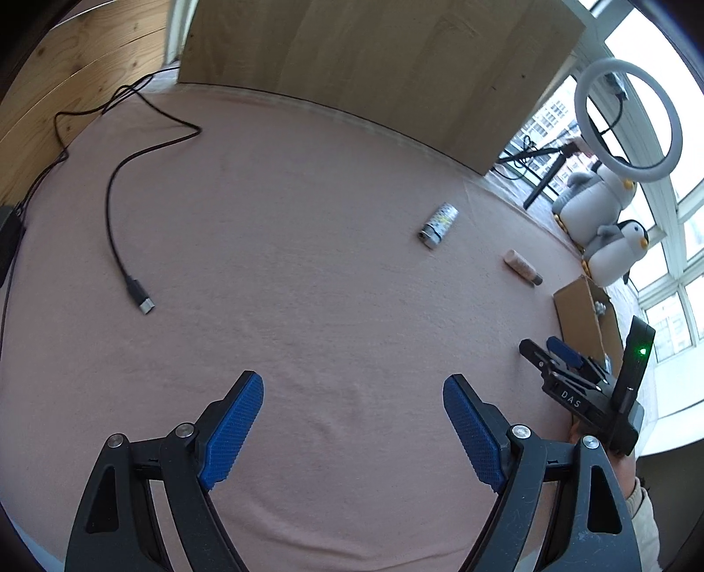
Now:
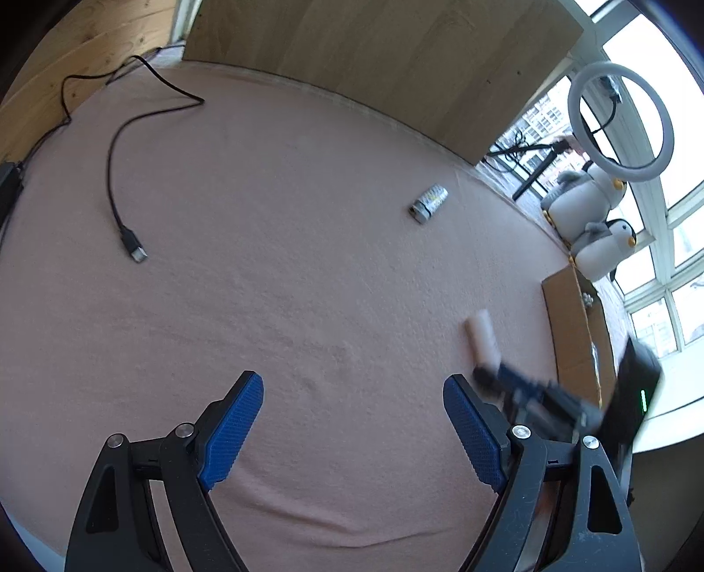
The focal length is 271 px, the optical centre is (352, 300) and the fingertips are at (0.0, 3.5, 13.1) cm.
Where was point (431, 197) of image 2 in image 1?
[440, 219]
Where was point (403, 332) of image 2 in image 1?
[415, 368]
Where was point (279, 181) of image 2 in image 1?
[283, 214]
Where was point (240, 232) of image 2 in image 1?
[245, 275]
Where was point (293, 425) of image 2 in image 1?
[308, 467]
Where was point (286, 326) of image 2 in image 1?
[297, 373]
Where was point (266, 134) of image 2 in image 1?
[268, 162]
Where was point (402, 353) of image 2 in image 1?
[415, 389]
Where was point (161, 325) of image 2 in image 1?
[173, 377]
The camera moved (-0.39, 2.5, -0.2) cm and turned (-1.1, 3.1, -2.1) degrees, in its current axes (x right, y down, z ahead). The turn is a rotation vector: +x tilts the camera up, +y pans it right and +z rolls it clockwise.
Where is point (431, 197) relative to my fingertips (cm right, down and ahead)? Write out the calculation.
Match in image 1: (440, 219)
Lens distortion: too large to triangulate
Depth ≈ 28.0 cm
Right of the camera ≈ 8.8 cm
Down from the camera ≈ -11.5 cm
From the fingertips = (right, down, depth) - fingertips = (8.8, -11.5, 28.0) - (0.0, 3.5, 13.1) = (8.8, -15.0, 14.9) cm
Would closing now pinch that exact spot? no
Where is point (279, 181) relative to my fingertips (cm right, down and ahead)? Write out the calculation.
Match in image 1: (283, 214)
Lens distortion: too large to triangulate
Depth ≈ 20.7 cm
Right of the camera ≈ -6.2 cm
Down from the camera ≈ -10.0 cm
From the fingertips = (right, down, depth) - fingertips = (-6.2, -10.0, 20.7) - (0.0, 3.5, 13.1) = (-6.2, -13.5, 7.6) cm
Would closing now pinch that exact spot? no
